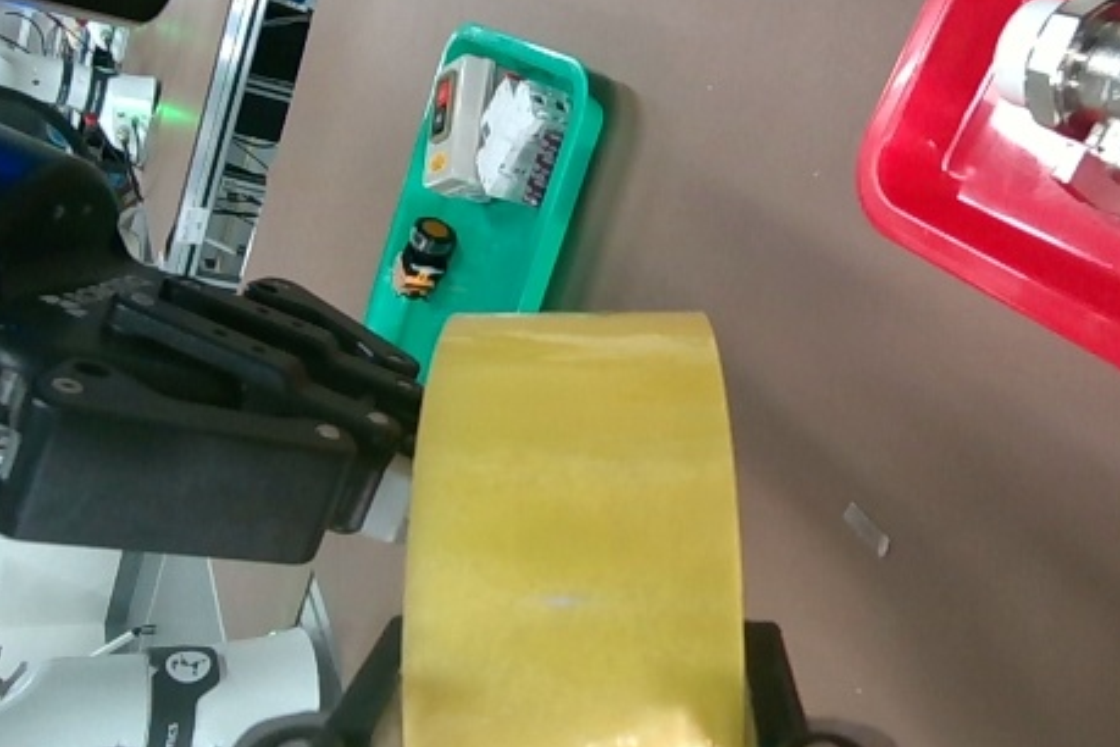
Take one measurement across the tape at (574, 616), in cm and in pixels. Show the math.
True size ≈ 4.5 cm
Opposite edges: (406, 616), (740, 606)
Apparent size = √((740 - 406)² + (616 - 606)²) = 334 px
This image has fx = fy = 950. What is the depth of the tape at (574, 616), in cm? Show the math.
Distance = focal length · true size / apparent size = 950 · 4.5 / 334 = 12.8 cm
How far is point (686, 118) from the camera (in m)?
0.565
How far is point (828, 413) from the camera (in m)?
0.441
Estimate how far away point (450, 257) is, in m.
0.778
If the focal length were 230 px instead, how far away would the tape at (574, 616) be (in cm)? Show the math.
Distance = focal length · true size / apparent size = 230 · 4.5 / 334 = 3.1 cm
